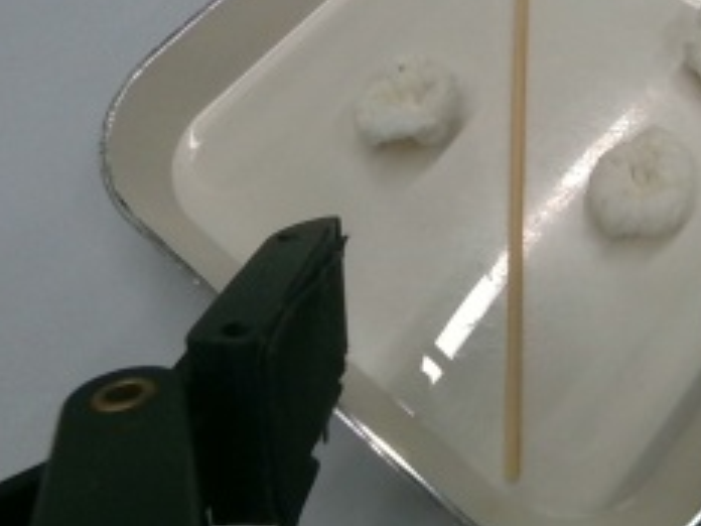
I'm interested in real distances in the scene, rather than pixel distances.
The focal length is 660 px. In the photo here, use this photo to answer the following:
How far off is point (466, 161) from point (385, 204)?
2.2 centimetres

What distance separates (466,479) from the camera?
0.410ft

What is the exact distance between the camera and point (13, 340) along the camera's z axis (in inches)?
6.36

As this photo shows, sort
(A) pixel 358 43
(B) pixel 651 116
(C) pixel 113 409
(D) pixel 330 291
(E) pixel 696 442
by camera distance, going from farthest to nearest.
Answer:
1. (A) pixel 358 43
2. (B) pixel 651 116
3. (E) pixel 696 442
4. (D) pixel 330 291
5. (C) pixel 113 409

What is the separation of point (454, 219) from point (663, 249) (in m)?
0.047

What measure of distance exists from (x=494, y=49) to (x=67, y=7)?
121 mm

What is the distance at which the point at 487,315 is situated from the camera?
0.139 m

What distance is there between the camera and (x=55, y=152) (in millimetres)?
178

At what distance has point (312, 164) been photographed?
6.30 inches

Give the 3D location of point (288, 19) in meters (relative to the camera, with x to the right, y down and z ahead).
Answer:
(-0.016, -0.063, 0.172)

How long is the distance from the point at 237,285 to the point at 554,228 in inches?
3.38

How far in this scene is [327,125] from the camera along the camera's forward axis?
0.163 meters

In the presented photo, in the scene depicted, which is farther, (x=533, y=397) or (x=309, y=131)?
(x=309, y=131)

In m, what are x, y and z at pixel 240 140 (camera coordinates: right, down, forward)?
(-0.026, -0.030, 0.166)

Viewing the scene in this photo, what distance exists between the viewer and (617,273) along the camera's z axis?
0.446 feet

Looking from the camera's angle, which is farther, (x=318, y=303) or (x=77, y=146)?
(x=77, y=146)

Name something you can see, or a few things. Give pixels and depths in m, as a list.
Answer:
- puffs (639, 182): 0.134 m
- skewer (518, 191): 0.147 m

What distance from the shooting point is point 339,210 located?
0.155 meters
